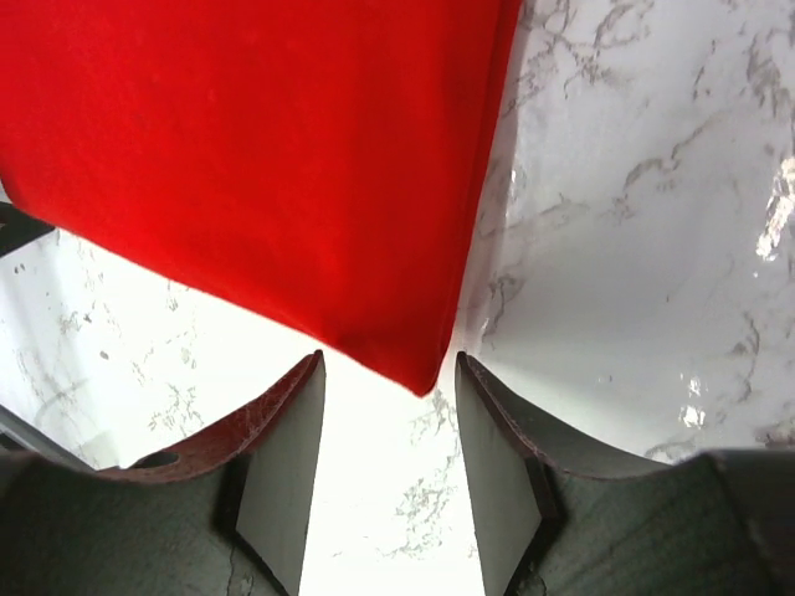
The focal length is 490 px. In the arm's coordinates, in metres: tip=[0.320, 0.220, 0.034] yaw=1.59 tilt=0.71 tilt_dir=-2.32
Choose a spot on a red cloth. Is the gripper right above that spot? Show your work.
Red cloth: at (282, 155)
Going straight down, the gripper lands at: (404, 353)
Error right in the image ~ -0.041 m
Error up in the image ~ 0.061 m
Image right, in the arm's axes = (cos(yaw), sin(yaw)) = (cos(1.59), sin(1.59)) = (-0.019, 1.000)
Image up, in the arm's axes = (-sin(yaw), cos(yaw)) = (-1.000, -0.019)
Move = error right * image right + error up * image up = -0.041 * (-0.019, 1.000) + 0.061 * (-1.000, -0.019) = (-0.060, -0.042) m
Goal = tip + move = (0.320, 0.220) + (-0.060, -0.042) = (0.260, 0.178) m
Distance to move = sqrt((-0.060)**2 + (-0.042)**2) = 0.073 m
Lined up (within 0.02 m)? 0.073 >= 0.02, so no
